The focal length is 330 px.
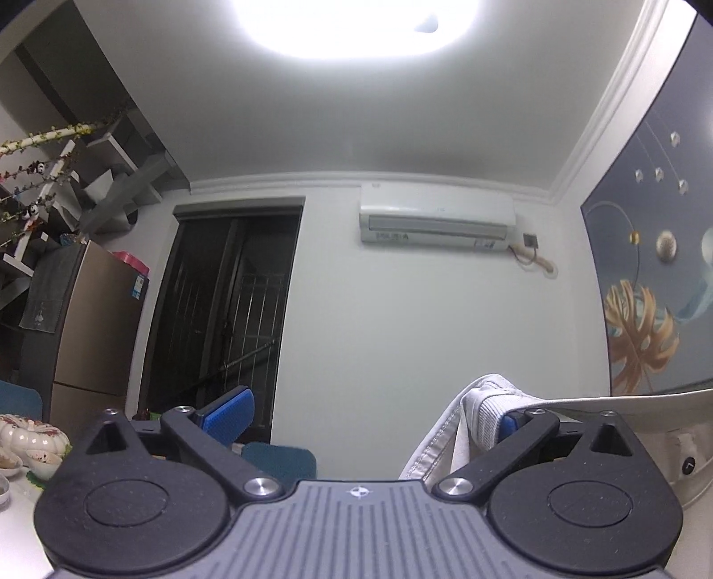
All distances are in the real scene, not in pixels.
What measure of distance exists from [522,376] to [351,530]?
168.9cm

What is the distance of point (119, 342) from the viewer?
161.3 cm

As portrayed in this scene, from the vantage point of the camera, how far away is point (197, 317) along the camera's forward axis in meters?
1.890

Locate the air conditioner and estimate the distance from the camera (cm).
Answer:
(434, 220), 162.4 cm

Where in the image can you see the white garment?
(483, 409)

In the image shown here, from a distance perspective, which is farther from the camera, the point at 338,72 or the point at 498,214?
the point at 498,214

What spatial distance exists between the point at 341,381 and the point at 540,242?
1.379m

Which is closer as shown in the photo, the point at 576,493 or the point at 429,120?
the point at 576,493

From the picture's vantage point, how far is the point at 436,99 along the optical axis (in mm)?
1320

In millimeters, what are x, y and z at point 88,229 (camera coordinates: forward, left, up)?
(1634, 1827, 560)

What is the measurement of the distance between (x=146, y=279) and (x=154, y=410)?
83.0 centimetres

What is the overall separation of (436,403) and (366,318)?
1.782 ft

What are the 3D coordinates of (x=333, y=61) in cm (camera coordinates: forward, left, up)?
(114.2, 12.0, 108.7)

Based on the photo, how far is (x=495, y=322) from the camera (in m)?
1.618

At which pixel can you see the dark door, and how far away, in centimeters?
[227, 321], 188.0 centimeters

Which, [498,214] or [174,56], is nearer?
[174,56]

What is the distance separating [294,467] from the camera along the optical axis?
4.676 feet

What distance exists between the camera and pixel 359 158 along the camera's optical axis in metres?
1.798

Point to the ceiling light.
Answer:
[356,22]

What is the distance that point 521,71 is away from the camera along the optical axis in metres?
1.059

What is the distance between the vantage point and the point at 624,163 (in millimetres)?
1011
